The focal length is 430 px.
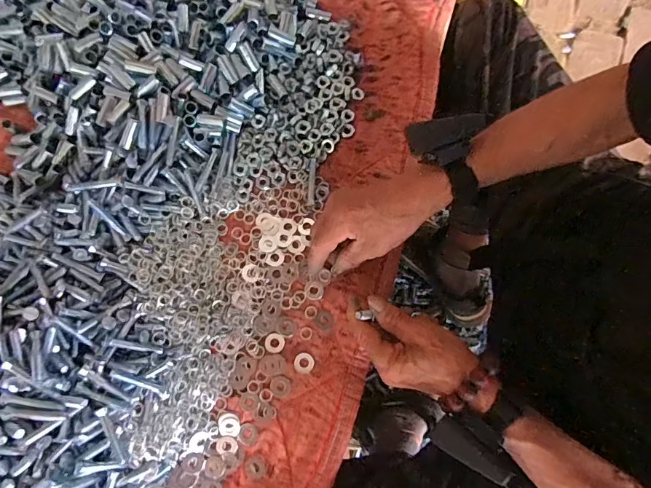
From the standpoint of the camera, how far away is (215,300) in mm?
473

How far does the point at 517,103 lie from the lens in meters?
0.551

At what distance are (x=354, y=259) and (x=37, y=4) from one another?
1.623 ft

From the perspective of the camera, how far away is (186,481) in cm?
44.0

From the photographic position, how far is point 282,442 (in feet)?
1.474

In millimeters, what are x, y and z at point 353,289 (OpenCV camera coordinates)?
(31, 51, 485)

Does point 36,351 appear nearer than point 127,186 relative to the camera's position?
Yes

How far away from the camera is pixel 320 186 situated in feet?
1.655

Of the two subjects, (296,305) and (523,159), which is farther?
(296,305)

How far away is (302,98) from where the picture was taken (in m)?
0.512

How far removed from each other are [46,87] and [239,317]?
0.342m

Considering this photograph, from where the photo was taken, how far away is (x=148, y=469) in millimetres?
428

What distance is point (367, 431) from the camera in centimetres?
72.2

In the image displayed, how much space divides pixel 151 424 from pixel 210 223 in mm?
217

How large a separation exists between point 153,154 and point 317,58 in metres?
0.222

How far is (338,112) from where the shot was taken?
1.699 feet

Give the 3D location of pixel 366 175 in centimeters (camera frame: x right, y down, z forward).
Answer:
(4.8, -7.9, 50.5)

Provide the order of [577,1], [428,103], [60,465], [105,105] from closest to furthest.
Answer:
1. [60,465]
2. [105,105]
3. [428,103]
4. [577,1]

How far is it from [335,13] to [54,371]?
0.510 meters

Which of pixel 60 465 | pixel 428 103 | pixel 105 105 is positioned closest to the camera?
pixel 60 465

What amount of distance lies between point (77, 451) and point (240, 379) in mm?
162

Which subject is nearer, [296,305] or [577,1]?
[296,305]

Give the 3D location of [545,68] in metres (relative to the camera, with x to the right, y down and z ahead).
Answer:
(0.276, -0.220, 0.546)
